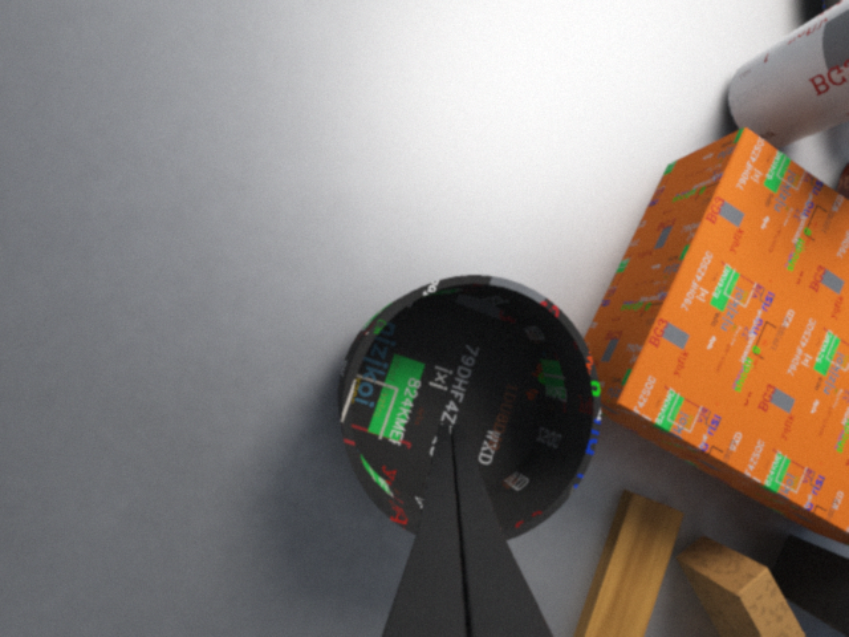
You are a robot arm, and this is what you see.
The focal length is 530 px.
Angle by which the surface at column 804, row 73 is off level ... 90 degrees
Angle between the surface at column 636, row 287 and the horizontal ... 90 degrees
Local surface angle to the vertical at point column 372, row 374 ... 90 degrees
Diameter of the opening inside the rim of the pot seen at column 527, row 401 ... 0.100 meters
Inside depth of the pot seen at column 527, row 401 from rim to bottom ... 0.045 meters
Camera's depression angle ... 78 degrees
